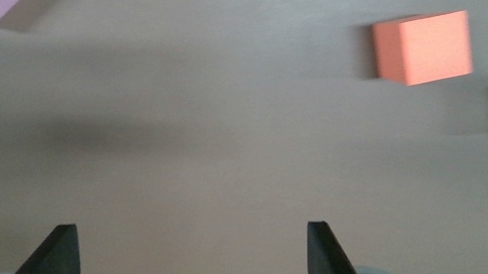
1. In a selfie-style mirrored version of this photo, is the orange block seen at (422, 48) on the right side?
no
2. Say someone nudges the orange block seen at (422, 48) straight away from the middle of the picture. Would it slide right or left?
right
